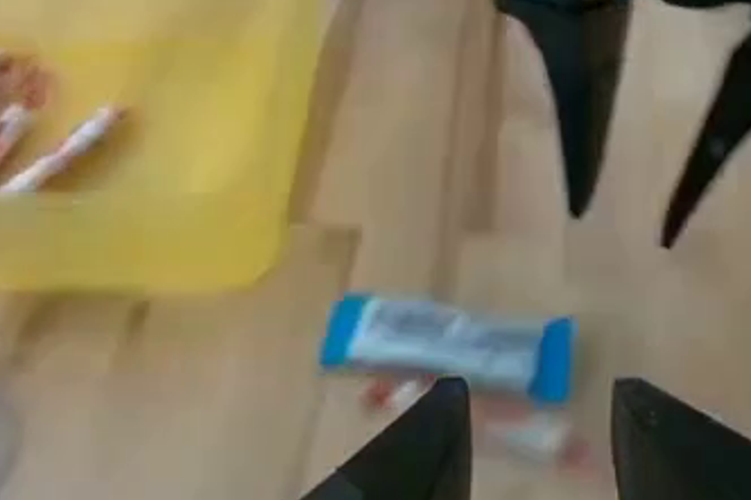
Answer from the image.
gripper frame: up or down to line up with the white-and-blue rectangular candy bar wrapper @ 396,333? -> down
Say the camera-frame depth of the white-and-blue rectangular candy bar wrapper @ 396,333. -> 27.7 centimetres
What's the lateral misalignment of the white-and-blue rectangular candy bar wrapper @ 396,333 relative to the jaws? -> 4.1 centimetres to the left
